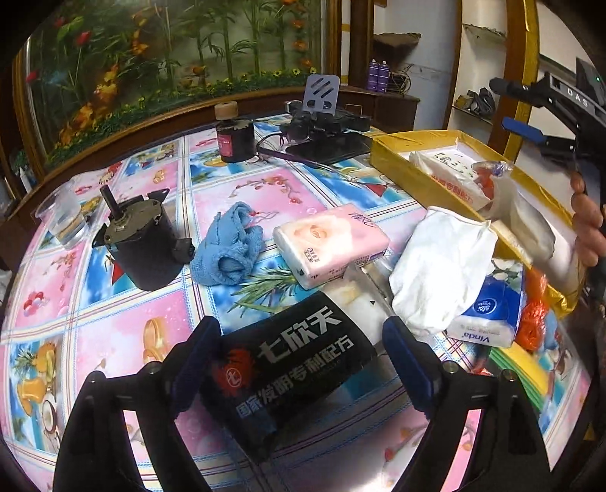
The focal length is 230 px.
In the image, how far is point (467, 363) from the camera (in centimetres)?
12.2

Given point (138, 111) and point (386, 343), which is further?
point (138, 111)

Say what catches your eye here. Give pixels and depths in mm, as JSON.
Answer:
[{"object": "white cloth", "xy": [439, 265], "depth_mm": 136}, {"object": "blue cloth", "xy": [227, 250], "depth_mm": 145}, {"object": "black tissue pack", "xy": [288, 363], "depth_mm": 96}, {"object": "patterned table", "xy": [125, 314], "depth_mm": 150}, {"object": "pink tissue pack", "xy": [330, 246], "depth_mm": 165}]

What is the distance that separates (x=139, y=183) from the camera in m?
0.308

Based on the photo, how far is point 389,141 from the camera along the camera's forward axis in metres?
0.297

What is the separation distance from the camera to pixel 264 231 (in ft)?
0.703

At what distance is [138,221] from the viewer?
0.461 feet

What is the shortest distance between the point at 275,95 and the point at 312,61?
35.4 centimetres

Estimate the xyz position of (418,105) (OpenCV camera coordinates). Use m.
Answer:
(0.831, -1.057, 1.250)

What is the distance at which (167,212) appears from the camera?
241 mm

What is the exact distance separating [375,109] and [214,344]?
4.927ft

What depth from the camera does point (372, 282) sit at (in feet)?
0.558

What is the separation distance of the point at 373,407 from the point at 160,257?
18.1 centimetres

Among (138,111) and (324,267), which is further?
(138,111)

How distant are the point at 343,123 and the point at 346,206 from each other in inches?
12.02

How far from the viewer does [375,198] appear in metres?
0.253

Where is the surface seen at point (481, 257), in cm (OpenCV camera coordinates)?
(14.3, 0.2, 14.5)

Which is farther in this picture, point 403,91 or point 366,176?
point 403,91
